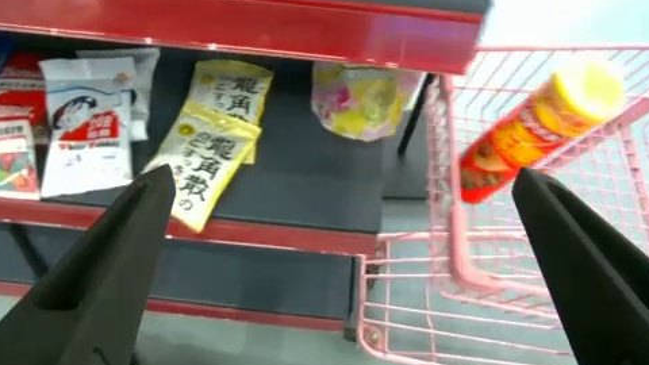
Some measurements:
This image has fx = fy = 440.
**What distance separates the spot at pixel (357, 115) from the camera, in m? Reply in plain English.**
The depth of the spot at pixel (357, 115) is 0.678 m.

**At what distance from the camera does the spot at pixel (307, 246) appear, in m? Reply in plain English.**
Looking through the camera, the spot at pixel (307, 246) is about 0.666 m away.

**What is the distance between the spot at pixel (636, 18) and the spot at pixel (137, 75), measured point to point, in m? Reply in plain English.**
The spot at pixel (636, 18) and the spot at pixel (137, 75) are 1.802 m apart.

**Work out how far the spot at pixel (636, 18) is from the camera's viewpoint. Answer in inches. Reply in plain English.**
The distance from the camera to the spot at pixel (636, 18) is 66.4 in.

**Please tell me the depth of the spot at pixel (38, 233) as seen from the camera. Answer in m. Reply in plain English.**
Looking through the camera, the spot at pixel (38, 233) is about 1.005 m away.

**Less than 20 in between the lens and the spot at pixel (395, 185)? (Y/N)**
N.

